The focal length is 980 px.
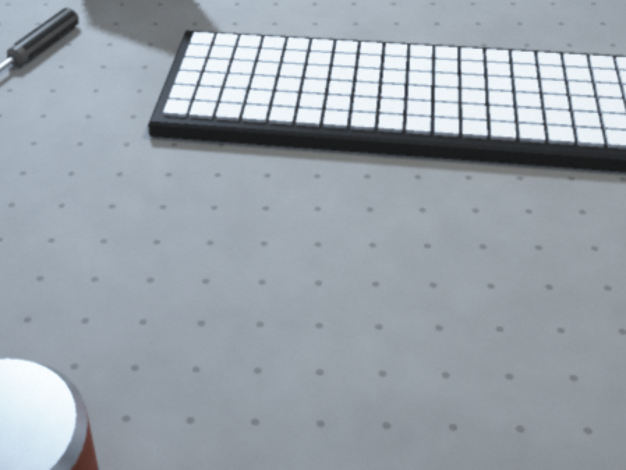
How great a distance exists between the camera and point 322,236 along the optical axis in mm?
617

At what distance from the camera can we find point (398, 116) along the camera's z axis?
684mm

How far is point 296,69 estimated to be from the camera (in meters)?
0.728

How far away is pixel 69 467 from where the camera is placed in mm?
363

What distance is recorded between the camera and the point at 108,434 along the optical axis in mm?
503

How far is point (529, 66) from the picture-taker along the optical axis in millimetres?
734

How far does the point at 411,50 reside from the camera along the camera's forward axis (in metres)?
0.748

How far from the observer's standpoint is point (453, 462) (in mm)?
498

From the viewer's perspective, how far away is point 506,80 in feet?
2.361
